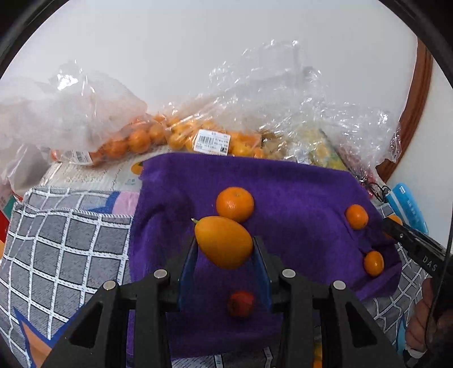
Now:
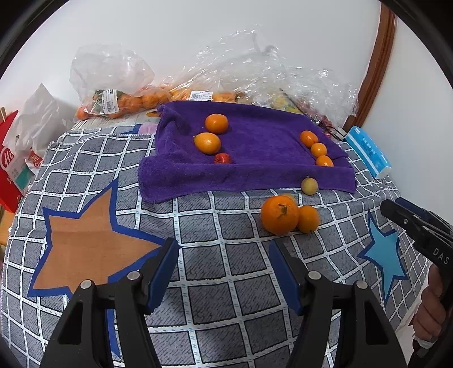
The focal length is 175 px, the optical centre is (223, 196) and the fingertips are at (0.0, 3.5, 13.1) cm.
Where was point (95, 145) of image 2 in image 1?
[55, 229]
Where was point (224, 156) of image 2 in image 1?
[241, 301]
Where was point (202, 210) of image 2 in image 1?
out of view
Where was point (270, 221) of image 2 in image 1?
out of view
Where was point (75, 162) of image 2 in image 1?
[34, 255]
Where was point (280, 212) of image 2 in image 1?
out of view
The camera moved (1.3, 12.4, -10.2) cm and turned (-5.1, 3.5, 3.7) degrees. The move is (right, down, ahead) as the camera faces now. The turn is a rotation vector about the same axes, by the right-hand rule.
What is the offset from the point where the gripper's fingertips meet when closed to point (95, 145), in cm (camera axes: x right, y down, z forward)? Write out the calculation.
Match in image 1: (55, 229)
Lens distortion: too large to triangulate
Depth by eye ≈ 21.8 cm
Right of the camera ≈ -20.9 cm
Down from the camera ≈ -8.4 cm
Offset = (right, down, depth) - fingertips = (-20.9, -8.4, 21.8) - (0.0, 3.5, 13.1) = (-20.9, -11.9, 8.7) cm
If I closed now, would that point be between the fingertips? no
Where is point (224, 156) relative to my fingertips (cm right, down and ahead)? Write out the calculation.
Match in image 1: (241, 301)
Lens distortion: too large to triangulate
Depth by eye ≈ 22.4 cm
Right of the camera ≈ 0.1 cm
Down from the camera ≈ -5.3 cm
Offset = (right, down, depth) - fingertips = (0.1, -5.3, 22.4) - (0.0, 3.5, 13.1) = (0.1, -8.8, 9.3) cm
If I closed now, would that point be between the fingertips? no
